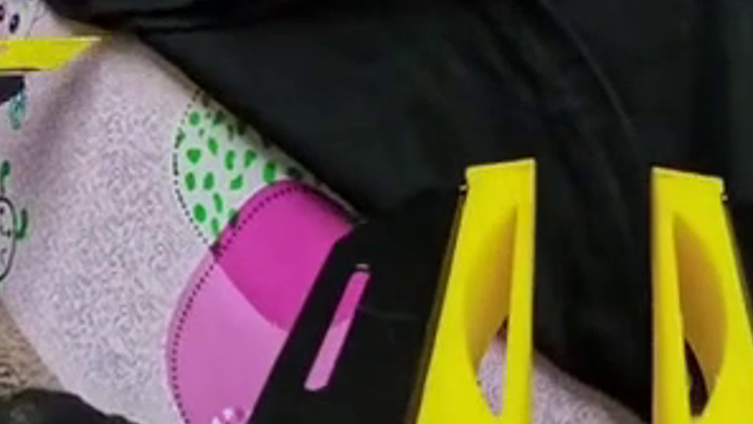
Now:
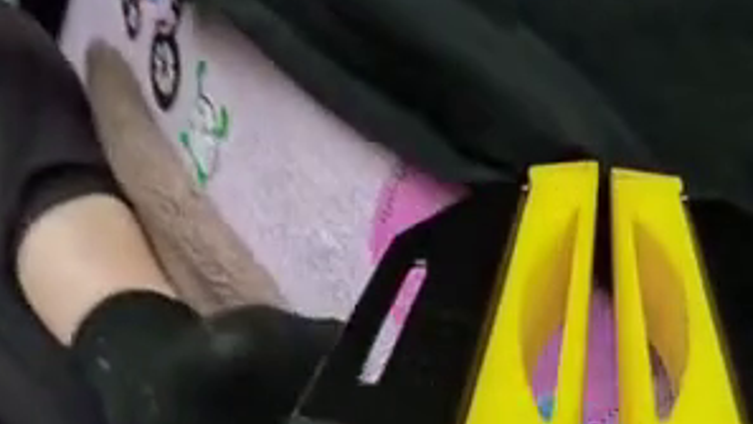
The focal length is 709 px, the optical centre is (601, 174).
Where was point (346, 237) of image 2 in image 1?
[137, 344]
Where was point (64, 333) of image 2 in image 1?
out of view
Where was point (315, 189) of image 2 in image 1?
[111, 293]
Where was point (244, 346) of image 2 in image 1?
out of view
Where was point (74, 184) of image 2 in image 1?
out of view
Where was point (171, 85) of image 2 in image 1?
out of view
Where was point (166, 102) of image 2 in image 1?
out of view
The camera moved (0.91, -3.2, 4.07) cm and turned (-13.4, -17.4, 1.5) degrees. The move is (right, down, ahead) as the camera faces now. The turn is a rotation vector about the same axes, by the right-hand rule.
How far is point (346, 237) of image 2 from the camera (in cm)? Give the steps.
Same point in image 1: (137, 344)
Lens distortion: too large to triangulate
Depth ≈ 50.9 cm
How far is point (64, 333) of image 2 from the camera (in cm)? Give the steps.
Same point in image 1: out of view, so can't triangulate
Depth ≈ 58.9 cm
